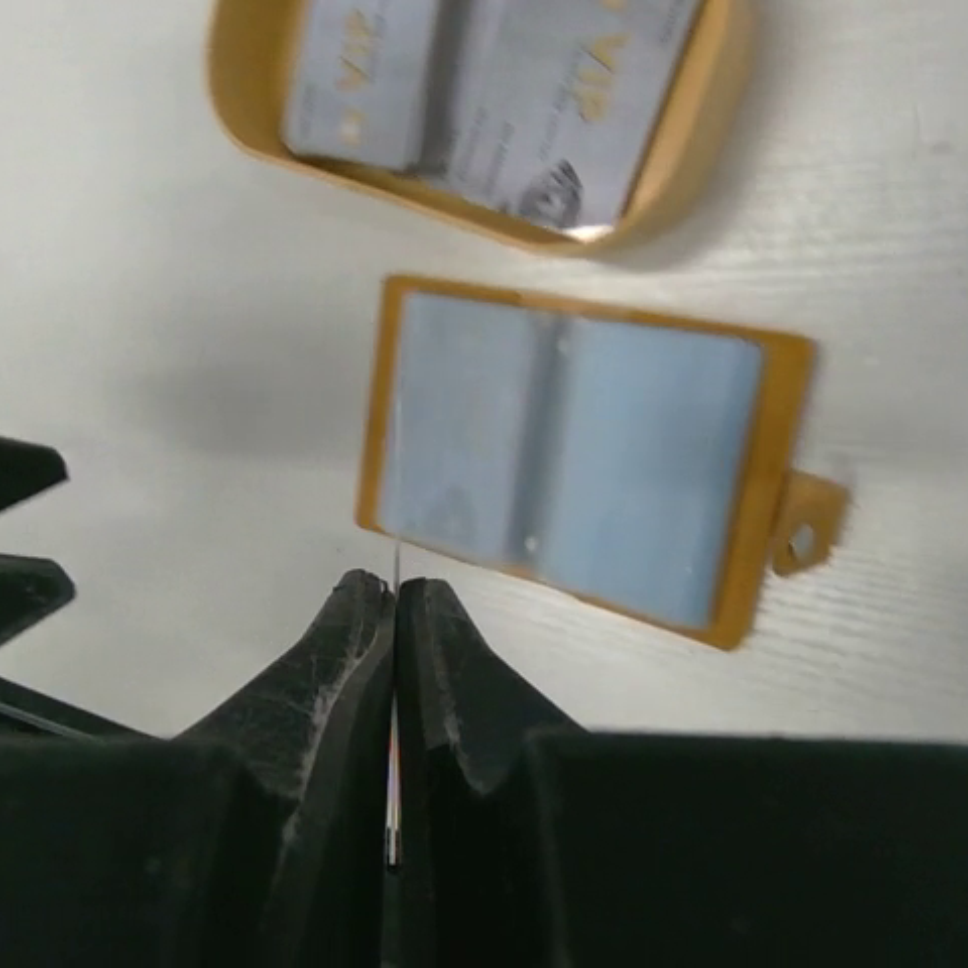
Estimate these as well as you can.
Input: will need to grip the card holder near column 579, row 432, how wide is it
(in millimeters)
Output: 99 millimeters
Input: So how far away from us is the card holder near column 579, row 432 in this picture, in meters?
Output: 0.30 meters
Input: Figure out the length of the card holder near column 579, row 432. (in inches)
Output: 7 inches
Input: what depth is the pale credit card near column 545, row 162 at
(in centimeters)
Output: 29 centimeters
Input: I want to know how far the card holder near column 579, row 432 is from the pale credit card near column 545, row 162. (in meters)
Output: 0.09 meters
